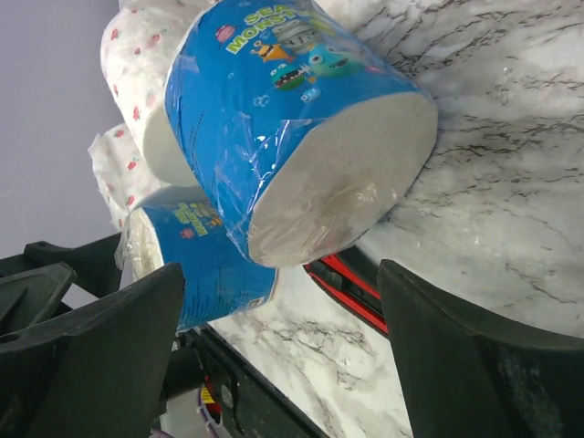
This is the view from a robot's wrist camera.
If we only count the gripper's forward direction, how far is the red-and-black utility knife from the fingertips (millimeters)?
43

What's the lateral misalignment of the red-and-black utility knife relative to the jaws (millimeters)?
40 right

